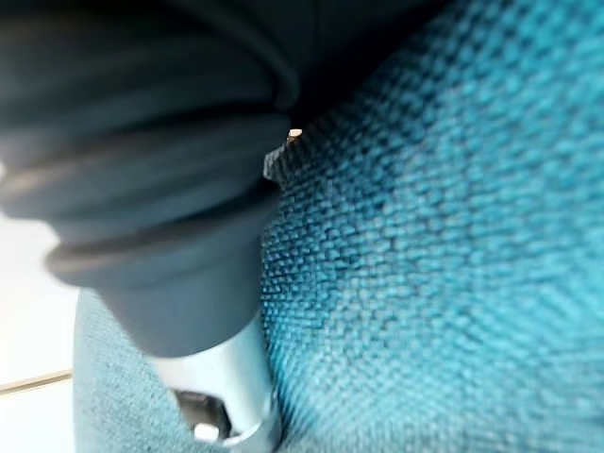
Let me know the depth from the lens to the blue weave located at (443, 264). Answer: 6.6 centimetres
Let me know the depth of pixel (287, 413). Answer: 7.8 centimetres
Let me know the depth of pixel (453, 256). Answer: 6.5 centimetres
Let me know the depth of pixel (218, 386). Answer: 6.8 centimetres
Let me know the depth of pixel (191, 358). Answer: 6.4 centimetres
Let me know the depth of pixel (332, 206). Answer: 6.8 centimetres
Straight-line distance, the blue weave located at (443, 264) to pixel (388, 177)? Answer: 2.5 centimetres
